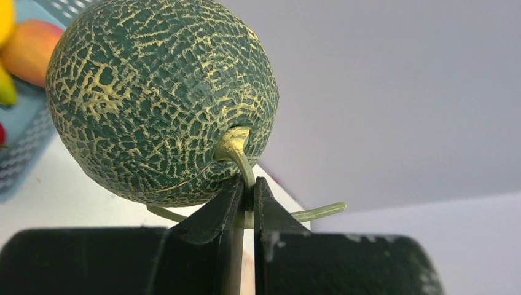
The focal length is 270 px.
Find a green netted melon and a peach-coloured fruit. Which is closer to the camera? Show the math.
Green netted melon: pixel (161, 99), depth ≈ 10.0 cm
Peach-coloured fruit: pixel (31, 49), depth ≈ 28.6 cm
Comparison: 10.0 < 28.6
Closer: green netted melon
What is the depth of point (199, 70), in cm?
10.4
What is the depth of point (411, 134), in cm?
66.2
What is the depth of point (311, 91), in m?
0.578
